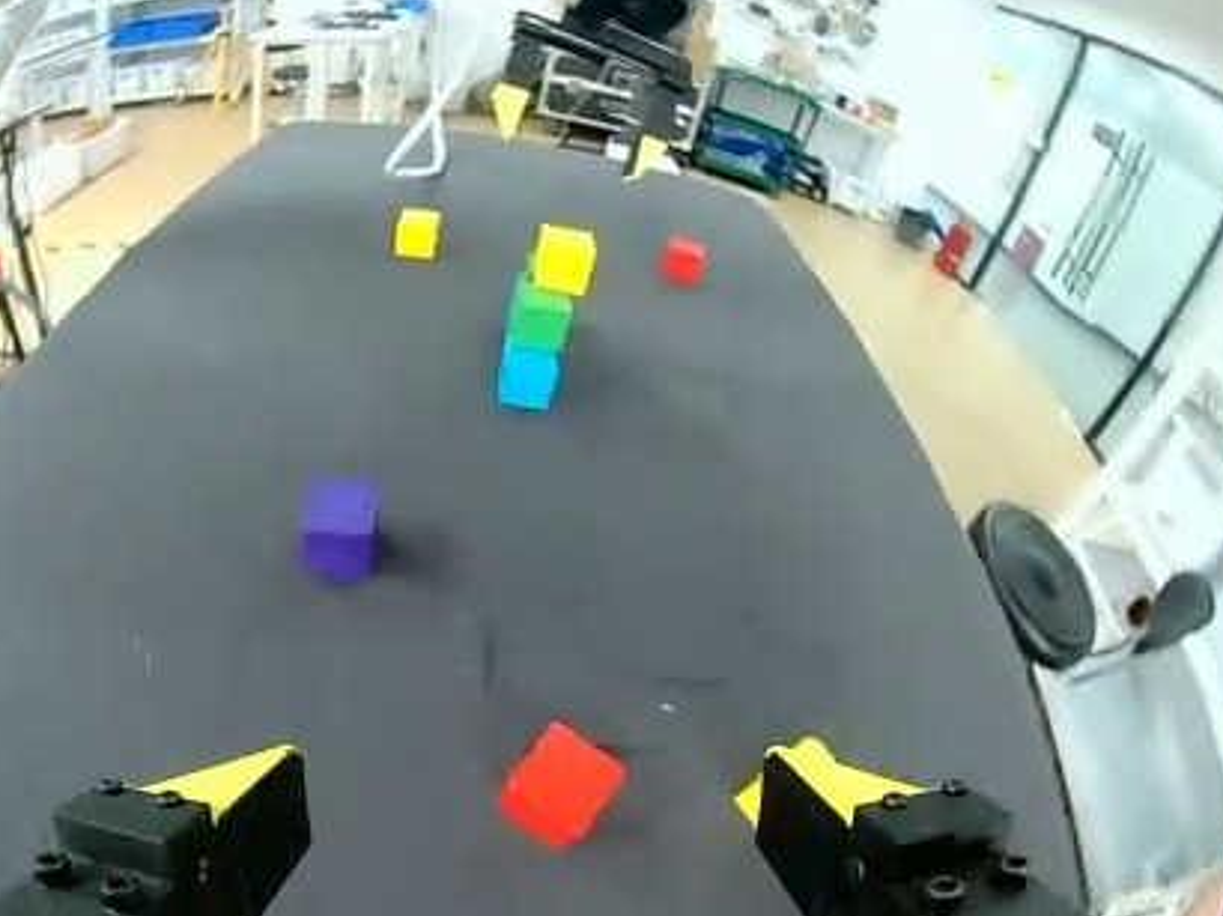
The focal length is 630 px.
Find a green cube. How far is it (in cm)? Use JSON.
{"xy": [541, 317], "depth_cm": 33.7}
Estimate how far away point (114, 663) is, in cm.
21.0
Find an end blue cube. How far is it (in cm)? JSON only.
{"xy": [526, 377], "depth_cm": 35.0}
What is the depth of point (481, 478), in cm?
32.2
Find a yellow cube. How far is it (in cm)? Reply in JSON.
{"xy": [568, 252], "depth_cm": 32.7}
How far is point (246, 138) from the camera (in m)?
2.62
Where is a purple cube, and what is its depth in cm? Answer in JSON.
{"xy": [341, 505], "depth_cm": 25.1}
